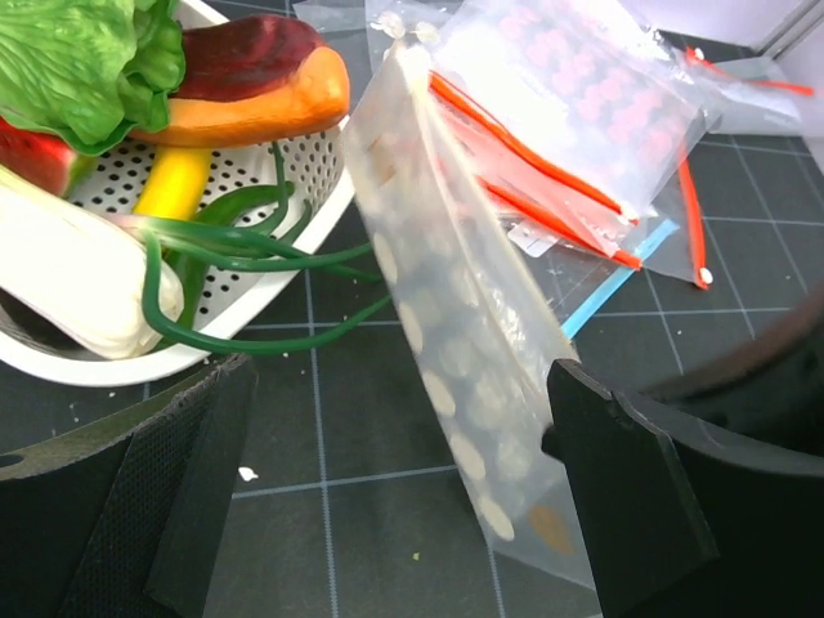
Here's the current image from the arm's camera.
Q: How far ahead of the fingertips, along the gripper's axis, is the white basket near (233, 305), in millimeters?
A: about 83 mm
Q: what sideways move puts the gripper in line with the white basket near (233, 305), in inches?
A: 3.4 in left
